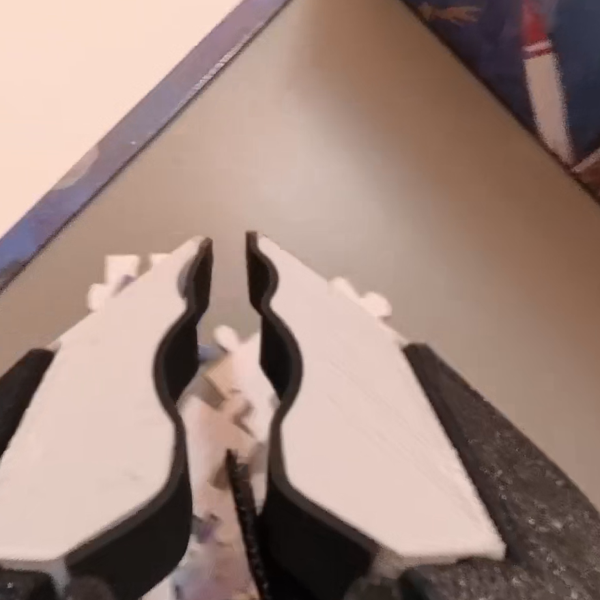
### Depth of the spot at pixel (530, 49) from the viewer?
I'd say 209 millimeters.

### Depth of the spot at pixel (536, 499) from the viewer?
I'd say 74 millimeters.

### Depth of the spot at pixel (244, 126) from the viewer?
I'd say 216 millimeters.

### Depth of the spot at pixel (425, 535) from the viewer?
I'd say 68 millimeters.

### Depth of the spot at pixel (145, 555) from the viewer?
I'd say 69 millimeters.

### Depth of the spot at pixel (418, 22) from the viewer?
I'd say 236 millimeters.

